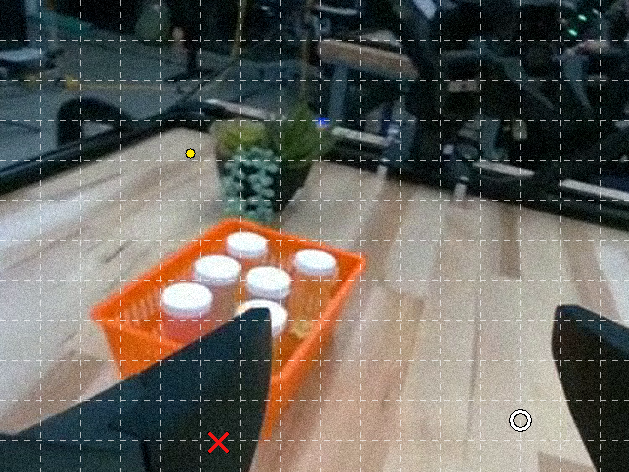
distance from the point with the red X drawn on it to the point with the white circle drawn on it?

About 0.308 meters

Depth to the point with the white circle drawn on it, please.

About 0.337 meters

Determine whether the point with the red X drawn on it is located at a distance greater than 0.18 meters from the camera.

Nope

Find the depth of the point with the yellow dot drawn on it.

About 0.711 meters

